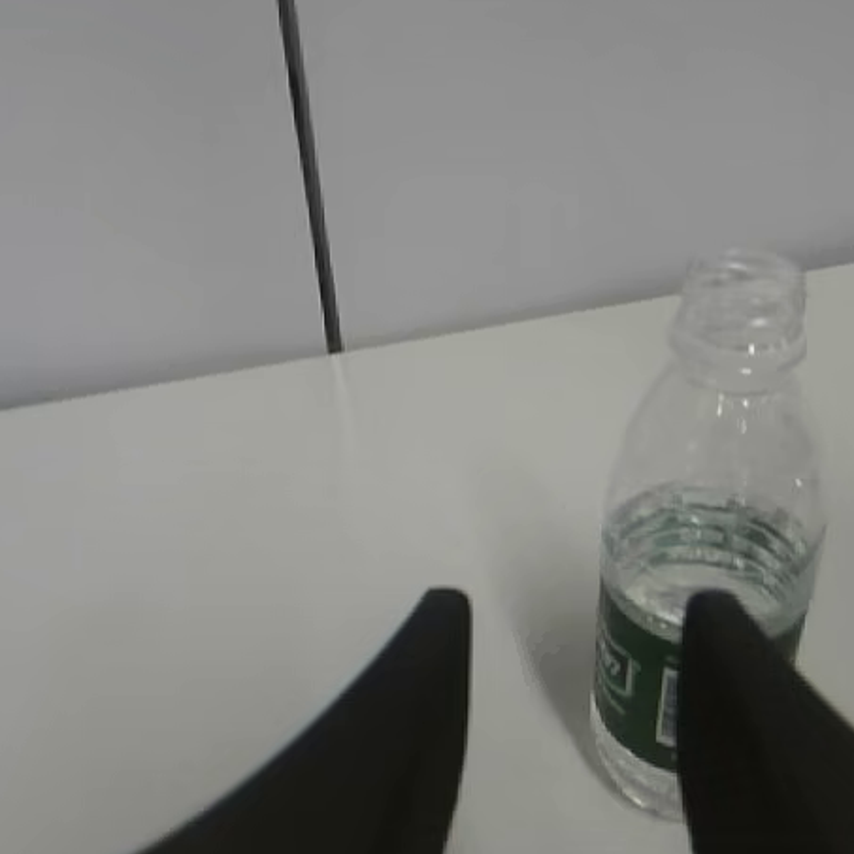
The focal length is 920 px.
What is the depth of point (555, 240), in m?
0.569
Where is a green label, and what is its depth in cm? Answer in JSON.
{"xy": [634, 658], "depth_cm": 24.8}
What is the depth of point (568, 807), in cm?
28.2
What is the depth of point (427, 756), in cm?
8.5
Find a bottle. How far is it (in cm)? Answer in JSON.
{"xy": [713, 492], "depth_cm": 23.6}
